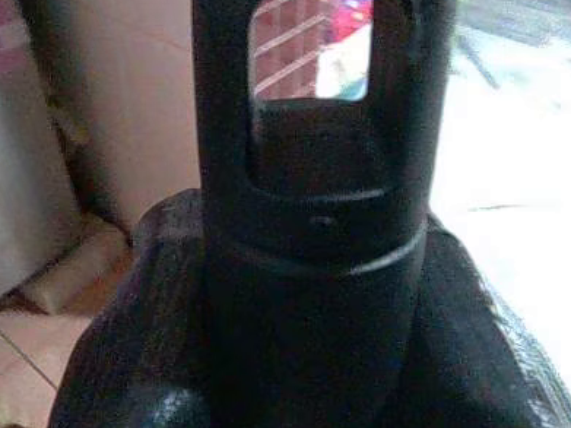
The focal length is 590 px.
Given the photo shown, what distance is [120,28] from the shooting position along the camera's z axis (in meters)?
0.81

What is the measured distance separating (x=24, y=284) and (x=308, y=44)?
0.64 m

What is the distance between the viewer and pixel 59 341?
101.4cm

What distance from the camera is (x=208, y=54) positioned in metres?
0.06

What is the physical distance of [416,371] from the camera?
0.07 m

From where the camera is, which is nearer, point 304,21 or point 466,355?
point 466,355

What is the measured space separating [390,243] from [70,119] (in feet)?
3.57

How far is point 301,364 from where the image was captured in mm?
62

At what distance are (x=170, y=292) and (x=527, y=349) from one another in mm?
38

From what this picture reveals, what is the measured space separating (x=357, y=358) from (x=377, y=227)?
14 millimetres

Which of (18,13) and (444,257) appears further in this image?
(18,13)

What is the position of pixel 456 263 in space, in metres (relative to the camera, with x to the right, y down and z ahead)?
(0.020, 0.006, 0.072)

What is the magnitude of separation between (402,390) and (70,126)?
108.1cm

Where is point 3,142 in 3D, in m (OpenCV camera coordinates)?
(-0.418, -0.106, 0.840)

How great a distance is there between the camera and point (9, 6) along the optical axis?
759 millimetres

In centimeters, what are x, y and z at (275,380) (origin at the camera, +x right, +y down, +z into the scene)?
(-0.1, 1.8, 6.4)

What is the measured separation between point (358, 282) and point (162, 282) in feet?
0.07

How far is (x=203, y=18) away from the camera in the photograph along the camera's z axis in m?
0.06

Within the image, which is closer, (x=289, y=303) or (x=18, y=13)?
(x=289, y=303)

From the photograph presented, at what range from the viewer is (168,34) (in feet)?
2.43

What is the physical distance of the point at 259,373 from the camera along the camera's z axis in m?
0.06
